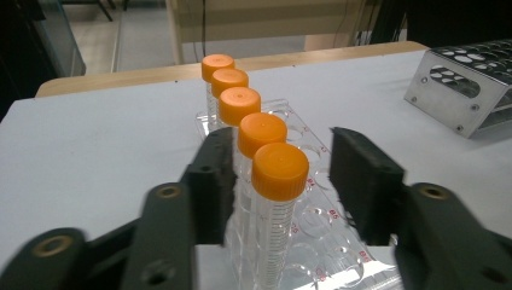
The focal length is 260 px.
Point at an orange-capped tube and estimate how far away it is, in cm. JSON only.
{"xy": [240, 99], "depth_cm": 12.6}
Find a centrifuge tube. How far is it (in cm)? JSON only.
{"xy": [279, 160], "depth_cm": 9.5}
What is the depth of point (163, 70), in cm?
46.3
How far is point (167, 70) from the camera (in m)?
0.464
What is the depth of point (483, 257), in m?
0.050
